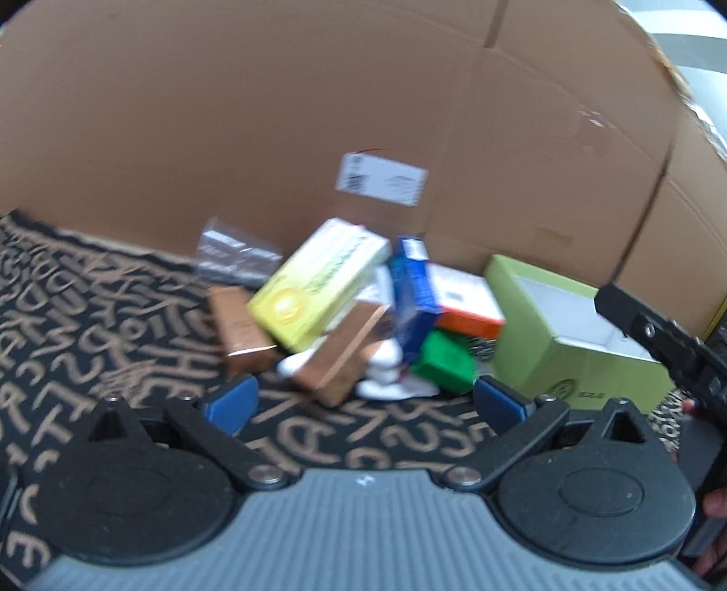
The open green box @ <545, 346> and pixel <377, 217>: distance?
0.20 meters.
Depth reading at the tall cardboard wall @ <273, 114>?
0.27 meters.
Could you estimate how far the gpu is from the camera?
Not in view.
